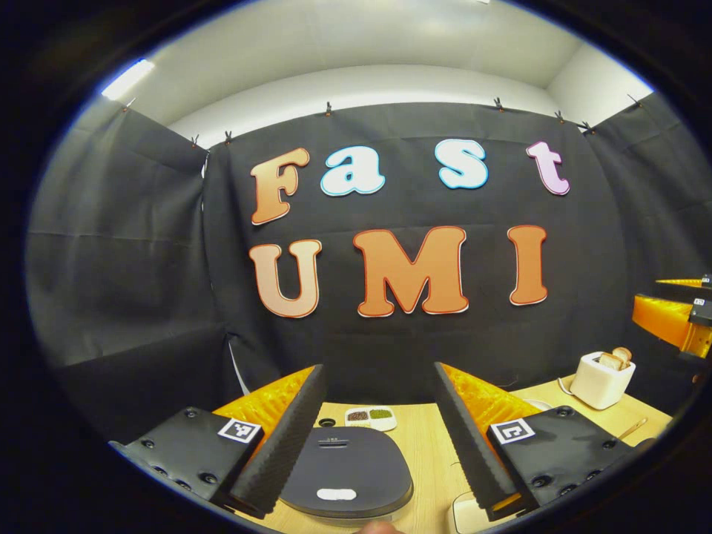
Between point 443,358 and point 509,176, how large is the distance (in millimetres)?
739

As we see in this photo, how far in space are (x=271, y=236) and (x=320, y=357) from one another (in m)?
0.53

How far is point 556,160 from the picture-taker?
569 millimetres

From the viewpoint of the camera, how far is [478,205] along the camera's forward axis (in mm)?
659

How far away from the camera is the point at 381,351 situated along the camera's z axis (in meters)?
0.73

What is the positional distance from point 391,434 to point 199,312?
86.9 centimetres

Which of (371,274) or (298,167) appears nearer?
(371,274)

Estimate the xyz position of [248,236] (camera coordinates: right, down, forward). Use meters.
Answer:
(-0.431, -0.136, 0.877)

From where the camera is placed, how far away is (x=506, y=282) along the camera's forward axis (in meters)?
0.64

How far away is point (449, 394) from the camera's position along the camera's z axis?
9.9cm

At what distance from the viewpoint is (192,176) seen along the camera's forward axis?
2.865ft

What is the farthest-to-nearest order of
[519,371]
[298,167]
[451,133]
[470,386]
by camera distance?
[298,167] > [451,133] > [519,371] > [470,386]

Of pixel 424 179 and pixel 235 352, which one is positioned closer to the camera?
pixel 424 179

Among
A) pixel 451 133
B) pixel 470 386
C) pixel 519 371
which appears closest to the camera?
pixel 470 386

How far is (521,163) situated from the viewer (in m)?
0.62

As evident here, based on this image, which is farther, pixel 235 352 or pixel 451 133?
pixel 235 352

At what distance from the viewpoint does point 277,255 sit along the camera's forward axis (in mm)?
832

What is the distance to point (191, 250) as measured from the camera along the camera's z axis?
843 millimetres

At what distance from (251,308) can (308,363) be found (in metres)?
0.36

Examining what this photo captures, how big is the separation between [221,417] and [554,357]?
950mm

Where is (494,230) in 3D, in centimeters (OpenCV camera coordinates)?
(43.1, -13.4, 64.6)

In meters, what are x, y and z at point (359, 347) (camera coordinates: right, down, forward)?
(0.008, 0.305, 0.752)

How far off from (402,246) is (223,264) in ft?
2.44
